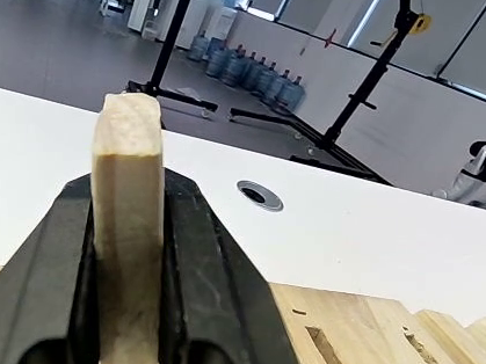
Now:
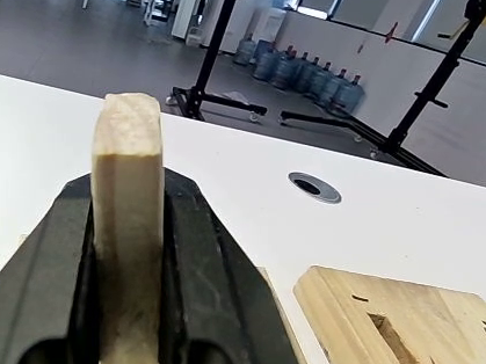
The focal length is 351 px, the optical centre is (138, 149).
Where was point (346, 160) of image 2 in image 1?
[288, 167]
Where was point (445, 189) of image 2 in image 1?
[375, 195]
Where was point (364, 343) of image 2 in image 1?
[303, 357]
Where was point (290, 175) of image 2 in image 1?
[238, 184]
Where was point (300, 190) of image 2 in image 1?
[247, 199]
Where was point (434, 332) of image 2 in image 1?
[362, 340]
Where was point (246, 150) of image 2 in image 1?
[199, 158]
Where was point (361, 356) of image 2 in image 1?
out of view
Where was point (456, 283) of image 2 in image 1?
[380, 286]
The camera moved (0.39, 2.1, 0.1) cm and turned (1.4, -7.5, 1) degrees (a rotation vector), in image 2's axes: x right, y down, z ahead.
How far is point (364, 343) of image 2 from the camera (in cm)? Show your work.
In image 1: (303, 357)
Lens distortion: small
Corrected for the turn = (303, 357) rotated by (-1.4, 7.5, -1) degrees = (371, 382)
Disparity in y = 382 - 343 = 39 px
Pixels from centre = 382 - 149 = 233 px
Depth = (focal length * move down - pixels from centre * move ahead) / disparity = (351 * 2.1 - 233 * 0.1) / 39 = (737.1 - 23.3) / 39 = 713.8 / 39 = 18.3 cm
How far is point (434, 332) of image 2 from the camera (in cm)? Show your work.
In image 1: (362, 340)
Lens distortion: small
Corrected for the turn = (362, 340) rotated by (-1.4, 7.5, -1) degrees = (441, 367)
Disparity in y = 367 - 332 = 35 px
Pixels from centre = 367 - 149 = 218 px
Depth = (focal length * move down - pixels from centre * move ahead) / disparity = (351 * 2.1 - 218 * 0.1) / 35 = (737.1 - 21.8) / 35 = 715.3 / 35 = 20.4 cm
